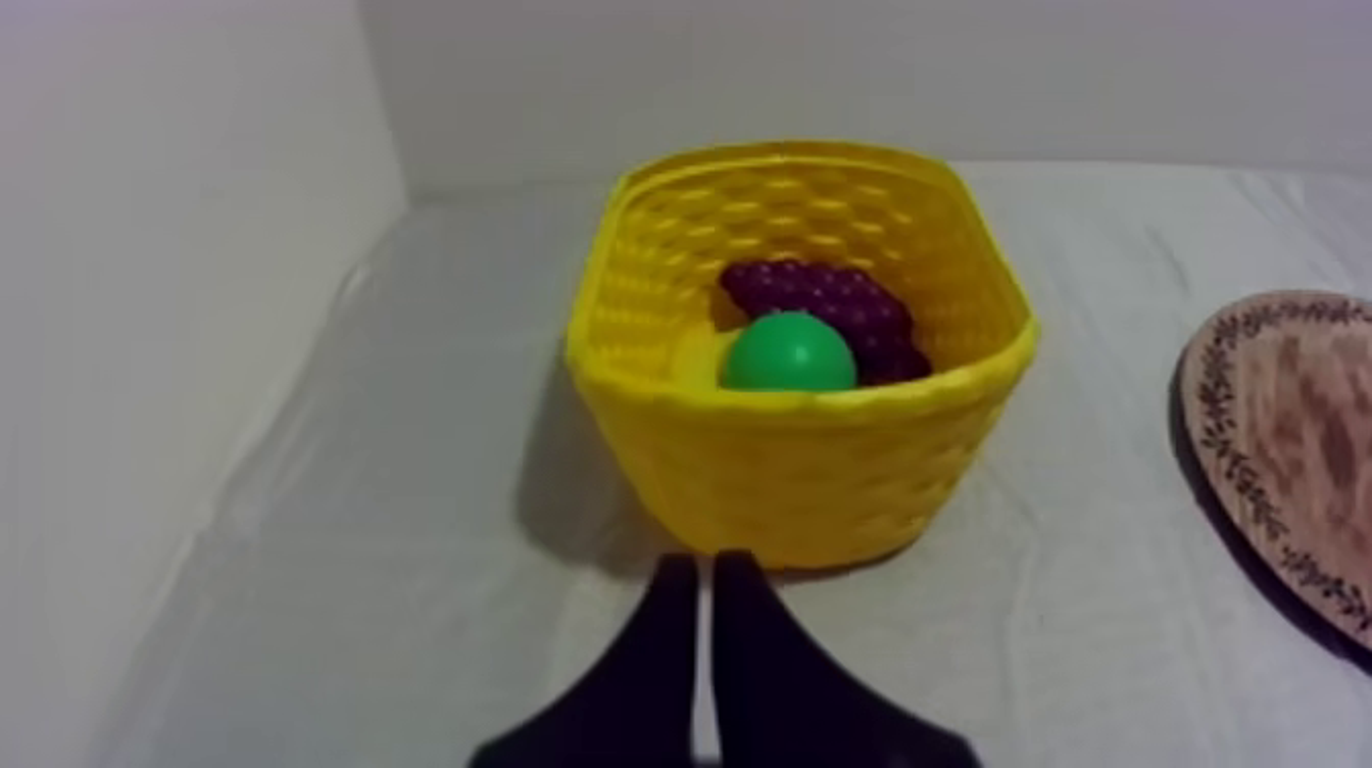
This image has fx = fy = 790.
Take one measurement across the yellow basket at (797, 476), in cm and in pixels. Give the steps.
Real span ≈ 17.6 cm
Opposite edges: (577, 302), (1005, 396)
Apparent span = √((1005 − 577)² + (396 − 302)²) = 438 px
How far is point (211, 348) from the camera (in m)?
0.432
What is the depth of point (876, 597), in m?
0.320
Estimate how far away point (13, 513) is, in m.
0.263
